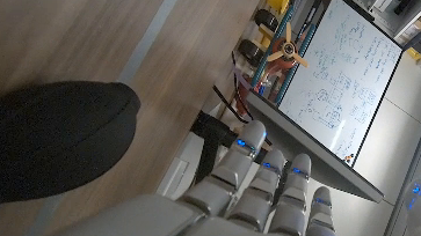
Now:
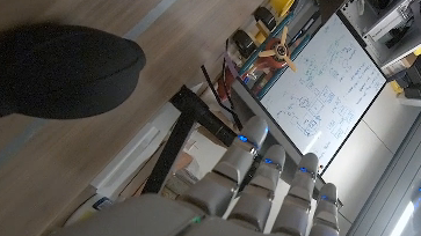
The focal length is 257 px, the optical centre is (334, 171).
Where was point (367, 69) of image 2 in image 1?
[379, 44]
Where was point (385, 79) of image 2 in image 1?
[401, 48]
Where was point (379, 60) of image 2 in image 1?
[391, 30]
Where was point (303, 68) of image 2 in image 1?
[314, 61]
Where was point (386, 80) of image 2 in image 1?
[402, 49]
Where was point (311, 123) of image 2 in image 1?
[333, 114]
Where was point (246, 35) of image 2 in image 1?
[251, 43]
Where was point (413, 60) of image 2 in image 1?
out of view
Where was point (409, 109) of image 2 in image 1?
out of view
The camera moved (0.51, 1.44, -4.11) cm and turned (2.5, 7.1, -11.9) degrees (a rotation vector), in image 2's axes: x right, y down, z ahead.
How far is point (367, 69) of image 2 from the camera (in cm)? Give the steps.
Match in image 1: (379, 44)
Lens distortion: small, but non-square pixels can throw off triangulation
Depth by eye: about 236.9 cm
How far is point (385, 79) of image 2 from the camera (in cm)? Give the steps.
Match in image 1: (401, 48)
Lens distortion: small, but non-square pixels can throw off triangulation
Depth by eye: about 245.2 cm
